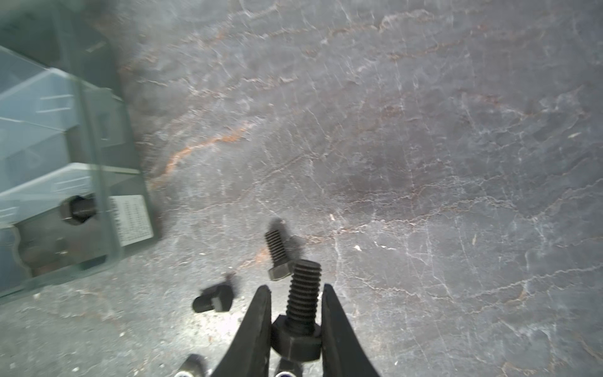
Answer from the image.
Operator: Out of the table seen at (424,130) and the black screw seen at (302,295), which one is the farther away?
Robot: the table
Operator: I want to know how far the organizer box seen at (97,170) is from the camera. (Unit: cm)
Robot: 14.7 centimeters
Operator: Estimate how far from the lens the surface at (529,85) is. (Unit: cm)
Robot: 15.9 centimeters
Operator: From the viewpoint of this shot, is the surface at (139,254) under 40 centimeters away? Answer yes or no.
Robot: yes
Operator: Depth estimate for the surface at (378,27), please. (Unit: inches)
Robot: 6.9 inches
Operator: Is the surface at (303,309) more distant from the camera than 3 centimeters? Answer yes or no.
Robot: yes
